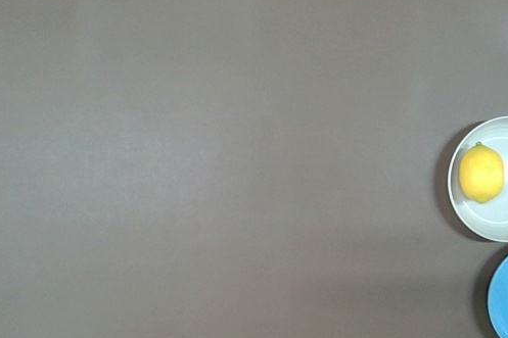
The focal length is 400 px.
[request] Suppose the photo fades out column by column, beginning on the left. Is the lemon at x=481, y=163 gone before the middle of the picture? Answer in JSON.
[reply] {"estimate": "no"}
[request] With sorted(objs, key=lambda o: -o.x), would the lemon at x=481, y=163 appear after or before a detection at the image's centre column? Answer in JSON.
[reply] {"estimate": "before"}
